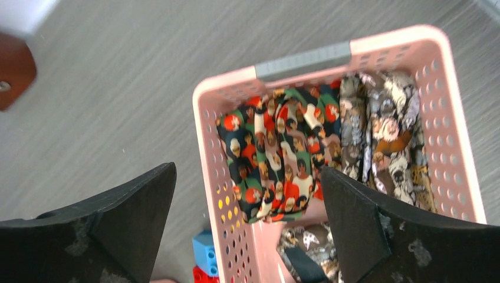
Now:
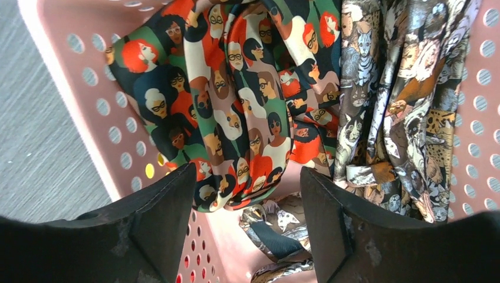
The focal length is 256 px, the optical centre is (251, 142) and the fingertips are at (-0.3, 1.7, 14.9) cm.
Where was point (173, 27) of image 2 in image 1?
[250, 109]
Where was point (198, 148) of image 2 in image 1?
[254, 180]
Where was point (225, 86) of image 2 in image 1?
[273, 140]
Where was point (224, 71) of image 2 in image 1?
[274, 133]
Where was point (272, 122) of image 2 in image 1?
[300, 164]
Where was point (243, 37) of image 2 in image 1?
[286, 116]
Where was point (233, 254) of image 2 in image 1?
[268, 273]
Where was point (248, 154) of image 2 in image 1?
[284, 180]
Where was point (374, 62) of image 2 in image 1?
[362, 131]
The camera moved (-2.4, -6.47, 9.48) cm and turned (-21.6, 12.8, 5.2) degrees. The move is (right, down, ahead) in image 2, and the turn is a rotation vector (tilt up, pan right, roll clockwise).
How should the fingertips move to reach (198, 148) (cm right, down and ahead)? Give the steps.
Same point in image 1: (254, 180)
Lens distortion: small
Corrected for the turn = (254, 180) rotated by (21.6, -12.8, -5.2) degrees = (194, 84)
Parallax in y = 84 − 148 = -64 px
Pixels from centre = 84 − 142 = -58 px
Depth = (focal length × move down − pixels from centre × move ahead) ÷ parallax = (256 × (-6.47) − (-58) × 9.48) ÷ (-64) = (-1656.32 − (-549.84)) ÷ (-64) = -1106.48 ÷ (-64) = 17.3 cm
Right of the camera = (x − centre x) × depth ÷ focal length = (198 − 251) × 17.3 ÷ 256 = -3.6 cm
Down from the camera = (y − centre y) × depth ÷ focal length = (148 − 142) × 17.3 ÷ 256 = 0.4 cm
Offset = (right, down, depth) − fingertips = (-3.6, 0.4, 17.3) − (-0.3, 1.7, 14.9) = (-3.3, -1.3, 2.4) cm
Between the fingers? no
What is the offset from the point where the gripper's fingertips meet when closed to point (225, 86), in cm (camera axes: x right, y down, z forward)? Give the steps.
Same point in image 1: (273, 140)
Lens distortion: small
Corrected for the turn = (273, 140) rotated by (21.6, -12.8, -5.2) degrees = (209, 38)
Parallax in y = 38 − 86 = -48 px
Pixels from centre = 38 − 142 = -104 px
Depth = (focal length × move down − pixels from centre × move ahead) ÷ parallax = (256 × (-6.47) − (-104) × 9.48) ÷ (-48) = (-1656.32 − (-985.92)) ÷ (-48) = -670.4 ÷ (-48) = 14.0 cm
Right of the camera = (x − centre x) × depth ÷ focal length = (225 − 251) × 14.0 ÷ 256 = -1.4 cm
Down from the camera = (y − centre y) × depth ÷ focal length = (86 − 142) × 14.0 ÷ 256 = -3.1 cm
Offset = (right, down, depth) − fingertips = (-1.4, -3.1, 14.0) − (-0.3, 1.7, 14.9) = (-1.1, -4.8, -0.9) cm
Between the fingers? no
